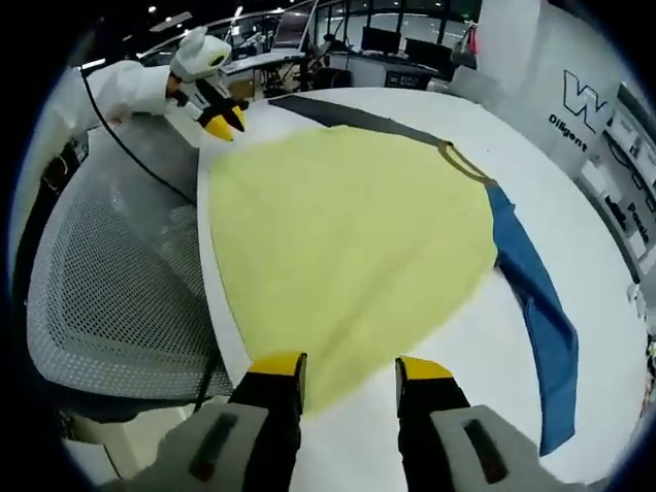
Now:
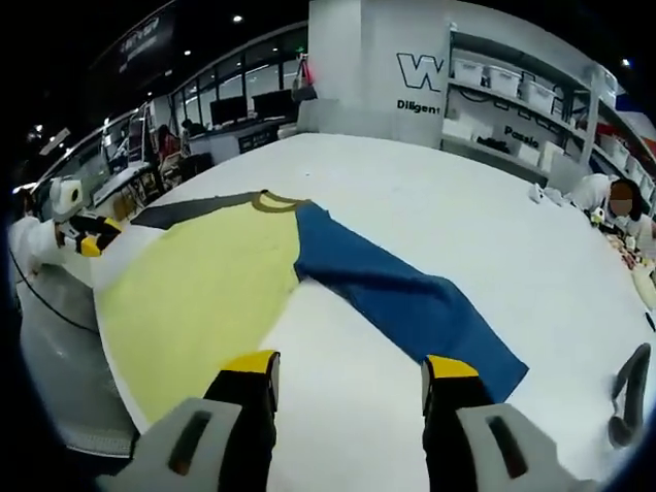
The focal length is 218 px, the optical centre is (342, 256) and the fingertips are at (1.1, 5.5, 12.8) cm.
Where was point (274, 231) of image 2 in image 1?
[466, 195]
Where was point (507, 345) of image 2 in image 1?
[576, 408]
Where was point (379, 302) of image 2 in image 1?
[538, 323]
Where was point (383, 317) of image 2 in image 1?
[538, 339]
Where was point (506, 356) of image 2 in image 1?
[571, 417]
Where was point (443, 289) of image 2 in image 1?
[571, 335]
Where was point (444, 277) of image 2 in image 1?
[574, 326]
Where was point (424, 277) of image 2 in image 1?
[564, 317]
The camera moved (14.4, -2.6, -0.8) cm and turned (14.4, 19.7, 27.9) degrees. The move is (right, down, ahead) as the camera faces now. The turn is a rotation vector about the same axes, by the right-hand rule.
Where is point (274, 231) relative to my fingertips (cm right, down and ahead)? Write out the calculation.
Match in image 1: (466, 195)
Lens distortion: too large to triangulate
Estimated depth ≈ 33.8 cm
Right of the camera ≈ -10.9 cm
Down from the camera ≈ -4.1 cm
Offset = (right, down, depth) - fingertips = (-10.9, -4.1, 33.8) - (1.1, 5.5, 12.8) = (-12.0, -9.6, 21.0) cm
Between the fingers? no
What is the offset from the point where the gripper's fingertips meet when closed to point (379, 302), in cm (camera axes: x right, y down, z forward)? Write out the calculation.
Match in image 1: (538, 323)
Lens distortion: too large to triangulate
Estimated depth ≈ 23.4 cm
Right of the camera = (x - centre x) × depth / focal length = (379 - 342) × 23.4 / 218 = 4.0 cm
Down from the camera = (y - centre y) × depth / focal length = (302 - 256) × 23.4 / 218 = 4.9 cm
Offset = (right, down, depth) - fingertips = (4.0, 4.9, 23.4) - (1.1, 5.5, 12.8) = (2.9, -0.6, 10.6) cm
Between the fingers? no
